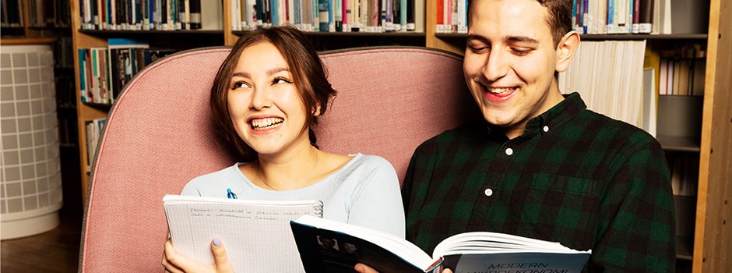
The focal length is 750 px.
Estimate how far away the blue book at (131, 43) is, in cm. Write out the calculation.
Opposite edges: (107, 43), (148, 43)
Real size ~ 19.4 cm
Size in pixels = 148 - 107 = 41 px
Depth = focal length * real size / size in pixels = 750 * 19.4 / 41 = 354.9 cm
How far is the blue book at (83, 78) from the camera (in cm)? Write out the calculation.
Opposite edges: (83, 48), (82, 101)
Real size ~ 25.5 cm
Size in pixels = sqrt((83 - 82)**2 + (101 - 48)**2) = 53 px
Depth = focal length * real size / size in pixels = 750 * 25.5 / 53 = 360.8 cm
